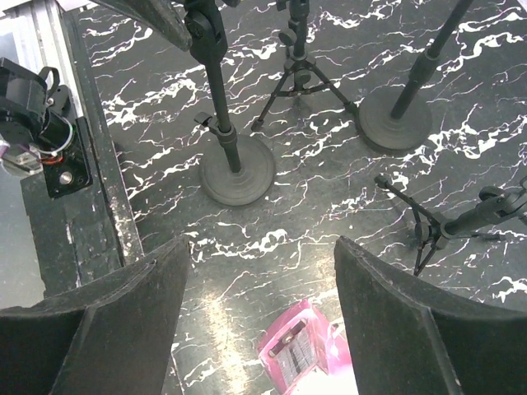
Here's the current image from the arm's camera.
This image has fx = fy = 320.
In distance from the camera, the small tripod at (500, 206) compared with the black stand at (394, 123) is closer.
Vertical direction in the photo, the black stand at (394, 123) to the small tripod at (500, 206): down.
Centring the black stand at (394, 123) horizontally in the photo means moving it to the left.
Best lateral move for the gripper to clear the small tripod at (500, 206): left.
